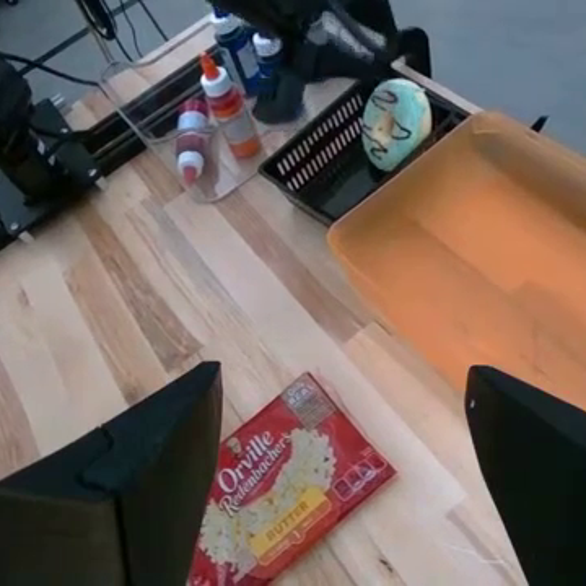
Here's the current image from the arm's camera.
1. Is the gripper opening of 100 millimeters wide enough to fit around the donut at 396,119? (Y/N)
Y.
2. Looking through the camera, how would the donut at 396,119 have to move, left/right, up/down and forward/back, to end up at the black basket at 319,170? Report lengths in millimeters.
Left 66 millimeters; down 31 millimeters; forward 63 millimeters.
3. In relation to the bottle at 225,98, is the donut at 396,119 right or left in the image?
Right.
